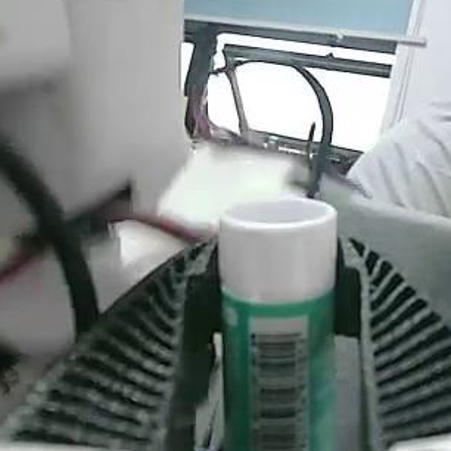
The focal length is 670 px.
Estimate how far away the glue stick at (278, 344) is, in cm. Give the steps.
Physical size: about 2.0 cm
Edge pixels: (223, 344), (332, 344)
Size in the image = 332 - 223 = 109 px
Depth = focal length * physical size / size in the image = 670 * 2.0 / 109 = 12.3 cm
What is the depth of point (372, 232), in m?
0.590
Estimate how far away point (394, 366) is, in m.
0.092
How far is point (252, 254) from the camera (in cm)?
11.5
